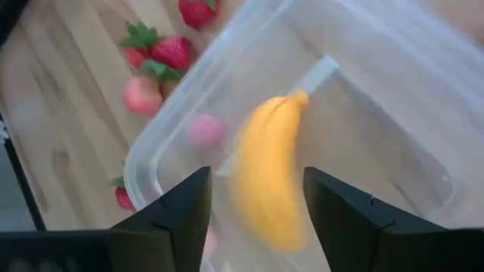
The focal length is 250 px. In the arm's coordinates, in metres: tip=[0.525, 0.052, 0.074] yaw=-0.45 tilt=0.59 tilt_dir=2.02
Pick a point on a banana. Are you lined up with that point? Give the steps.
Banana: at (266, 192)
Spot straight below the gripper: (291, 167)
Offset right in the picture ~ -0.014 m
Offset up in the picture ~ -0.015 m
Picture right, in the arm's axes = (cos(yaw), sin(yaw)) = (cos(-0.45), sin(-0.45)) = (0.900, -0.435)
Picture up, in the arm's axes = (-sin(yaw), cos(yaw)) = (0.435, 0.900)
Move = offset right * picture right + offset up * picture up = -0.014 * (0.900, -0.435) + (-0.015) * (0.435, 0.900) = (-0.019, -0.007) m
Target = tip + move = (0.525, 0.052) + (-0.019, -0.007) = (0.506, 0.045) m
Length of the move = sqrt((-0.019)**2 + (-0.007)**2) = 0.02025 m
Lined up (within 0.02 m)? 0.02025 >= 0.02, so no
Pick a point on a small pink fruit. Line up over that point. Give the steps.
Small pink fruit: at (144, 99)
Spot straight below the gripper: (291, 167)
Offset right in the picture ~ -0.123 m
Offset up in the picture ~ 0.048 m
Picture right, in the arm's axes = (cos(yaw), sin(yaw)) = (cos(-0.45), sin(-0.45)) = (0.900, -0.435)
Picture up, in the arm's axes = (-sin(yaw), cos(yaw)) = (0.435, 0.900)
Move = offset right * picture right + offset up * picture up = -0.123 * (0.900, -0.435) + 0.048 * (0.435, 0.900) = (-0.090, 0.097) m
Target = tip + move = (0.525, 0.052) + (-0.090, 0.097) = (0.435, 0.149) m
Length of the move = sqrt((-0.090)**2 + 0.097**2) = 0.132 m
Lined up already (within 0.02 m)? 0.132 >= 0.02, so no
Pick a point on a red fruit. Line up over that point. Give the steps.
Red fruit: at (170, 51)
Spot straight below the gripper: (291, 167)
Offset right in the picture ~ -0.095 m
Offset up in the picture ~ 0.083 m
Picture right, in the arm's axes = (cos(yaw), sin(yaw)) = (cos(-0.45), sin(-0.45)) = (0.900, -0.435)
Picture up, in the arm's axes = (-sin(yaw), cos(yaw)) = (0.435, 0.900)
Move = offset right * picture right + offset up * picture up = -0.095 * (0.900, -0.435) + 0.083 * (0.435, 0.900) = (-0.049, 0.116) m
Target = tip + move = (0.525, 0.052) + (-0.049, 0.116) = (0.476, 0.168) m
Length of the move = sqrt((-0.049)**2 + 0.116**2) = 0.126 m
Lined up already (within 0.02 m)? 0.126 >= 0.02, so no
